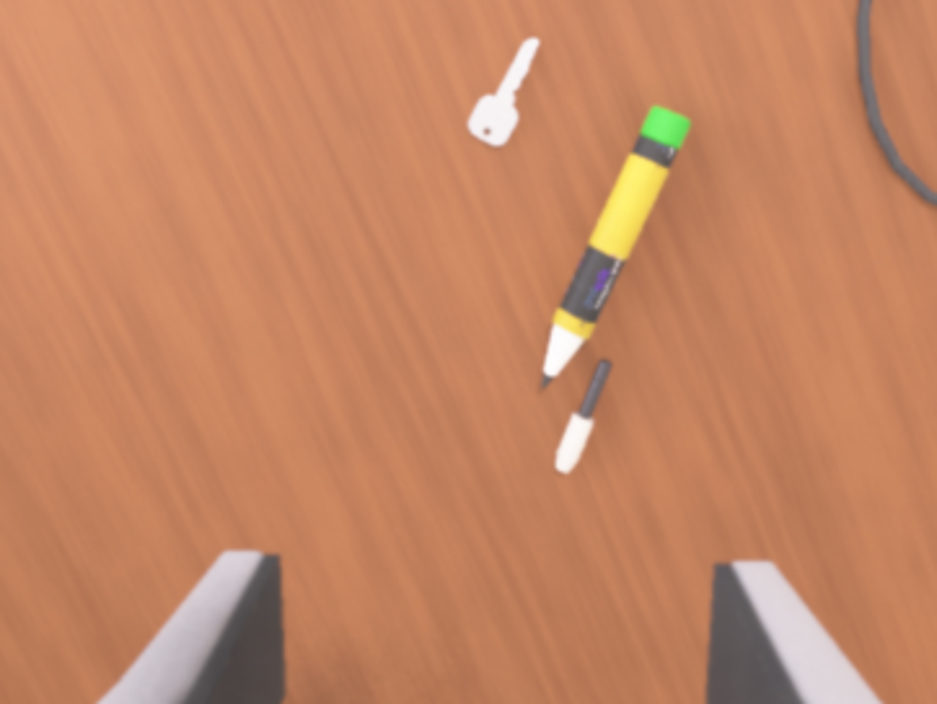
Approach-axis distance from fingertips to the marker at 614,234, please. I need it in millimeters. Answer in a sentence. Answer: The fingertips would draw level with the marker at 614,234 after a forward move of 274 mm.
Which way is the marker at 614,234 from the fingertips, left or right, and how far, in millimeters? Answer in a sentence. Answer: Laterally, the marker at 614,234 lies away from the gripper tips by 51 mm right.
By how much should the gripper move forward to bring its tips level with the key at 500,104, in millimeters? Answer in a sentence. Answer: The forward offset of the key at 500,104 from the gripper's fingertips along the approach axis is 291 mm.
As viewed from the wrist camera, by how much is the marker at 614,234 above or below the gripper's line, in millimeters? Answer in a sentence. Answer: The up/down move of the end effector in its own frame that lines it up with the marker at 614,234 is 4 mm up.
how much do we translate the arm in the plane normal to the approach direction to target the key at 500,104
I need it in millimeters. Answer in a sentence. Answer: Relative to where the gripper currently aims, the key at 500,104 lies 1 mm right and 61 mm up.
How far is the surface at 485,565 from the end effector fingertips, in millimeters? Answer in a sentence. Answer: The distance separating the surface at 485,565 from the fingertips is 336 mm.
Does the plug at 583,420 lie left or right of the jaws? Answer in a sentence. Answer: Relative to the end effector, the plug at 583,420 falls on the right.
